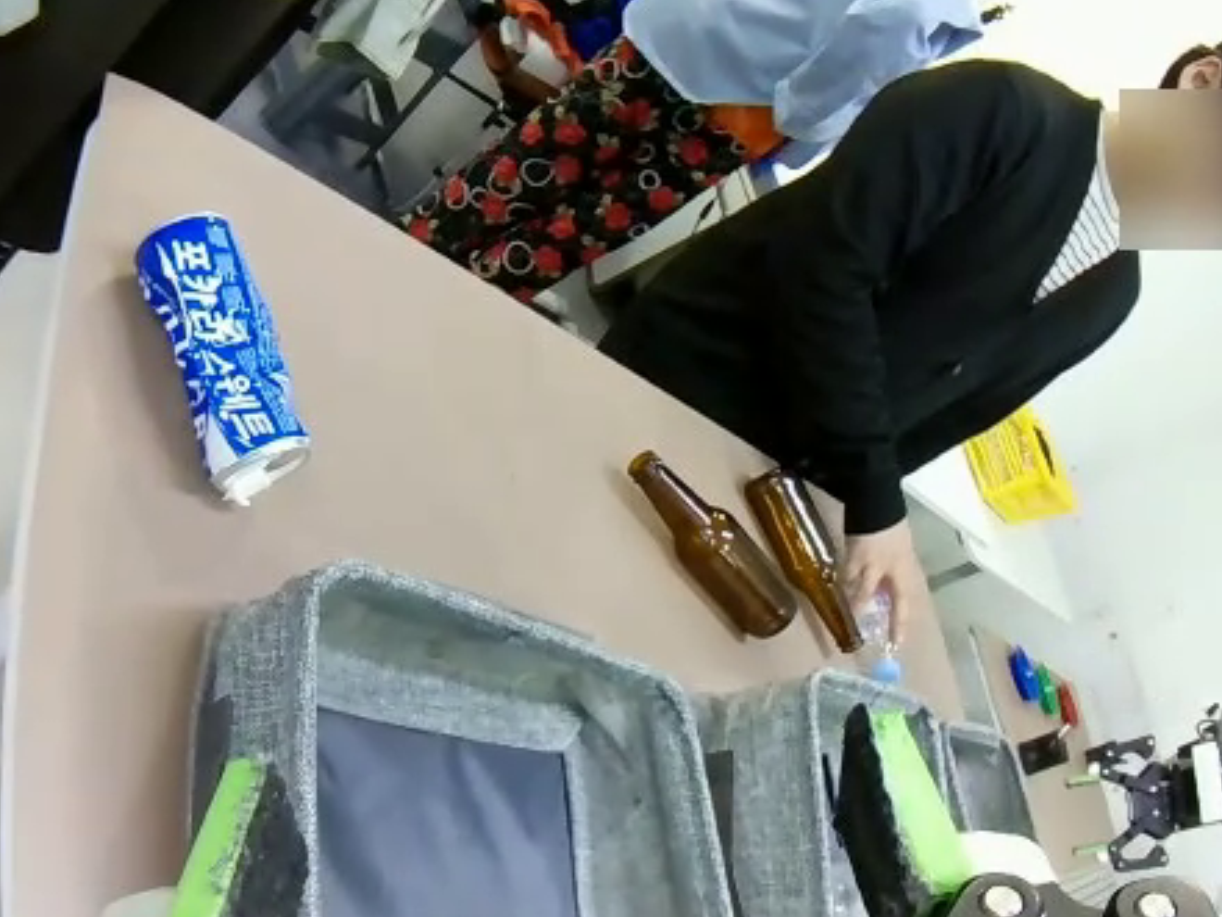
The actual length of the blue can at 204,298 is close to 13 centimetres.
